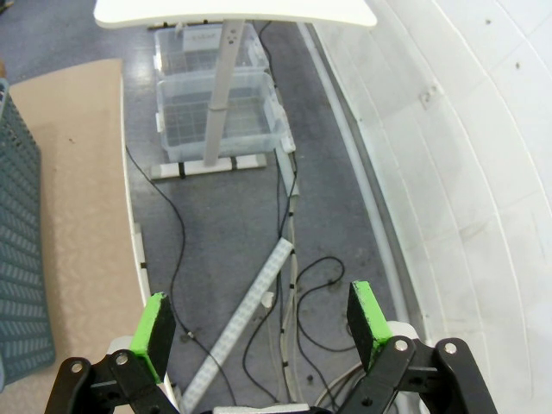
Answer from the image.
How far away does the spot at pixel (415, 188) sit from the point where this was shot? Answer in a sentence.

From the viewpoint of this photo, the spot at pixel (415, 188) is 121.5 cm away.

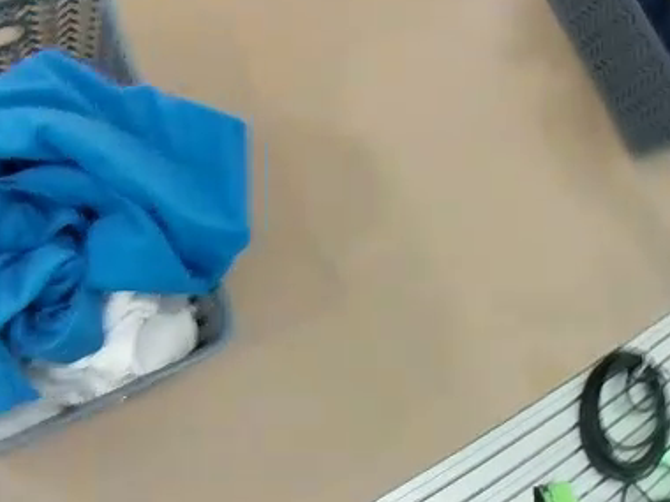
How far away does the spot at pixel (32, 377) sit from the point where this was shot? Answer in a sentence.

From the viewpoint of this photo, the spot at pixel (32, 377) is 36.4 cm away.

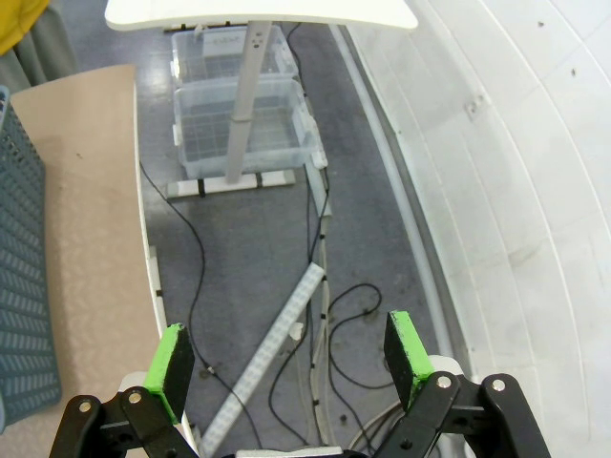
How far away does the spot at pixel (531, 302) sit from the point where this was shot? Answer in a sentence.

From the viewpoint of this photo, the spot at pixel (531, 302) is 94.7 cm away.

